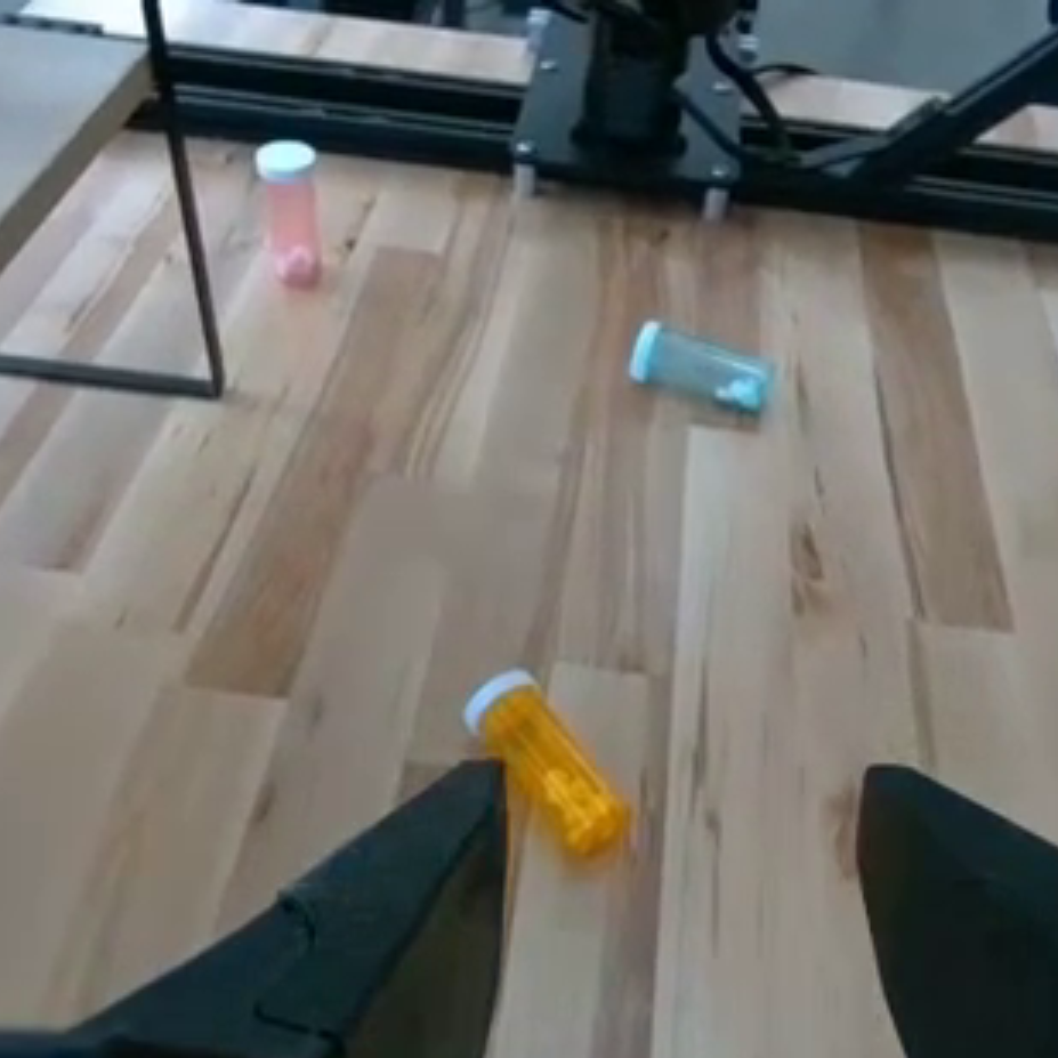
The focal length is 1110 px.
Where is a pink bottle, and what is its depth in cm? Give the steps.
Position in the image: (289, 155)
Edge pixels: (284, 141), (294, 284)
Apparent size = √((294 - 284)² + (284 - 141)²) = 143 px
True size ≈ 6.4 cm
Distance from the camera = focal length · true size / apparent size = 1110 · 6.4 / 143 = 49.7 cm
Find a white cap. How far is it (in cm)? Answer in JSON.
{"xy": [515, 679], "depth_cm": 36.0}
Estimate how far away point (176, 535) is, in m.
0.421
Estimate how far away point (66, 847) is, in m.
0.334
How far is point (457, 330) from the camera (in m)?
0.522
